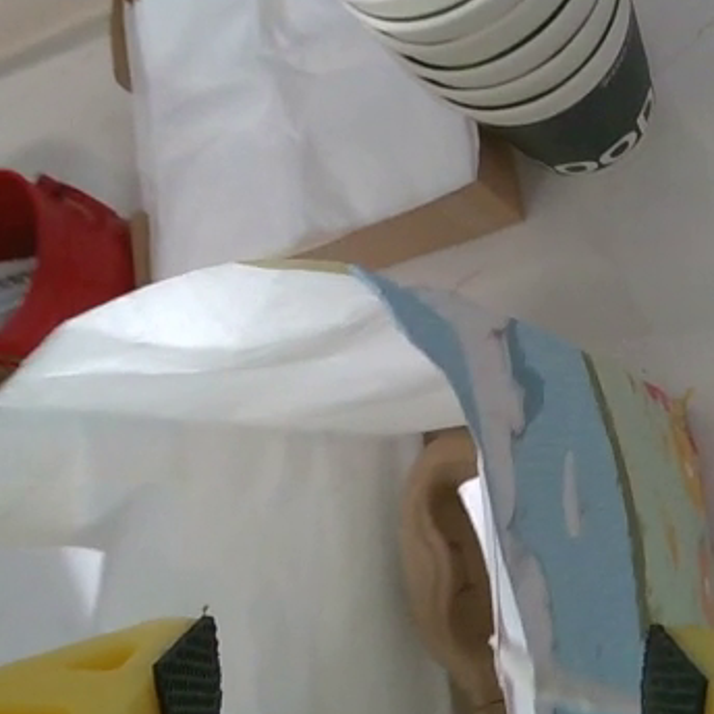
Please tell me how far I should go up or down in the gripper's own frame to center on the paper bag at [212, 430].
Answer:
Down 6.3 cm.
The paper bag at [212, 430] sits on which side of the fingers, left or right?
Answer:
Left.
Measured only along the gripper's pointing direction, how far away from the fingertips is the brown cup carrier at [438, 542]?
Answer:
21.4 cm.
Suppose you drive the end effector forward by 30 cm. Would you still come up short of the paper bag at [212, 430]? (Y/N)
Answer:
N.
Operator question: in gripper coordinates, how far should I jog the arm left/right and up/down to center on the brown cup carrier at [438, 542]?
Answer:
Right 0.5 cm, down 15.6 cm.
